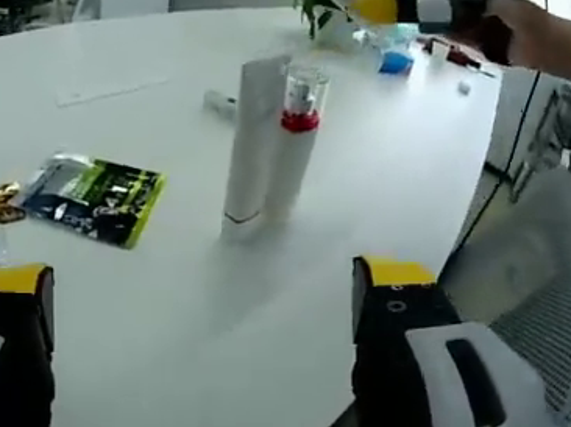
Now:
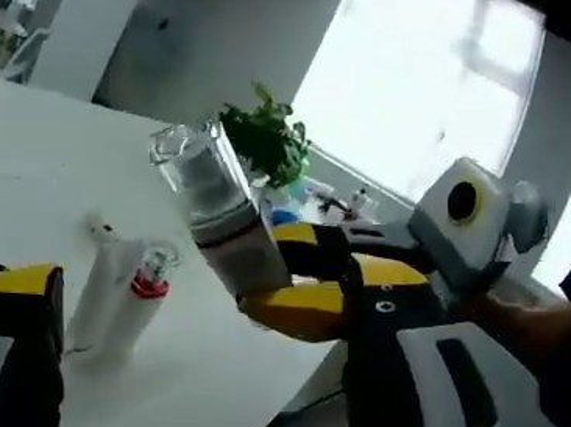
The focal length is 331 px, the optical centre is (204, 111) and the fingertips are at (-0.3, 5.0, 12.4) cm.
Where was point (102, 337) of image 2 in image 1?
[264, 195]
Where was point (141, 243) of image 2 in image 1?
[280, 69]
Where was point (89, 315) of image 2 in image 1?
[246, 179]
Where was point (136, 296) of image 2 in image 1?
[290, 133]
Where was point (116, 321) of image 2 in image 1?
[276, 168]
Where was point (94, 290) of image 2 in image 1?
[244, 149]
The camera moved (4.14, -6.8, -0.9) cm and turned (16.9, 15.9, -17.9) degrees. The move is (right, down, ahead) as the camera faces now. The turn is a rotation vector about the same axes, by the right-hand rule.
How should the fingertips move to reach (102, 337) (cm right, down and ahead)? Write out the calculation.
Match in image 1: (264, 195)
Lens distortion: too large to triangulate
Estimated depth: about 27.4 cm
Right of the camera: about -10.7 cm
Down from the camera: about 23.6 cm
From the fingertips = (right, down, depth) - fingertips = (-10.7, 23.6, 27.4) - (-0.3, 5.0, 12.4) = (-10.4, 18.6, 15.0) cm
Between the fingers? no
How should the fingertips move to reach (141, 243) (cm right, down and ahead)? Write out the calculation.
Match in image 1: (280, 69)
Lens distortion: too large to triangulate
Estimated depth: about 26.6 cm
Right of the camera: about -5.4 cm
Down from the camera: about 11.4 cm
From the fingertips = (right, down, depth) - fingertips = (-5.4, 11.4, 26.6) - (-0.3, 5.0, 12.4) = (-5.1, 6.4, 14.2) cm
Between the fingers? no
